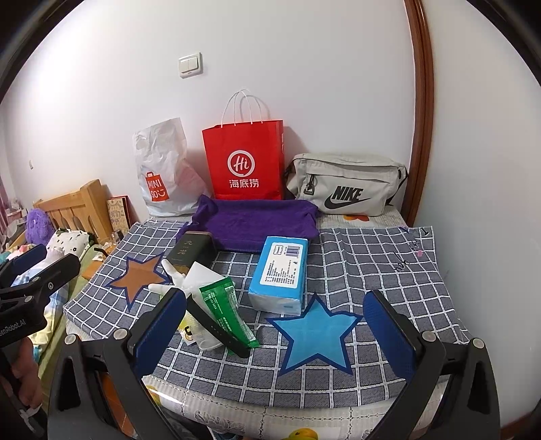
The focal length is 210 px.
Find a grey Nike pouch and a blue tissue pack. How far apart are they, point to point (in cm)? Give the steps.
Grey Nike pouch: pixel (344, 183), depth ≈ 57.6 cm
Blue tissue pack: pixel (277, 286), depth ≈ 34.2 cm
Gap in the image plane ≈ 30.5 cm
Depth gap = 57.6 - 34.2 = 23.4 cm
Distance = √(gap in the image plane² + depth gap²) = √(30.5² + 23.4²) = 38.4 cm
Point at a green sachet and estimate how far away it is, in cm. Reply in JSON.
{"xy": [218, 295], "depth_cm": 30.9}
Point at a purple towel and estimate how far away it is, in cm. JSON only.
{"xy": [239, 225], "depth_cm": 60.0}
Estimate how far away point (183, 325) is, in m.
0.299
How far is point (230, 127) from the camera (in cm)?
54.2
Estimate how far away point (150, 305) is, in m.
0.362
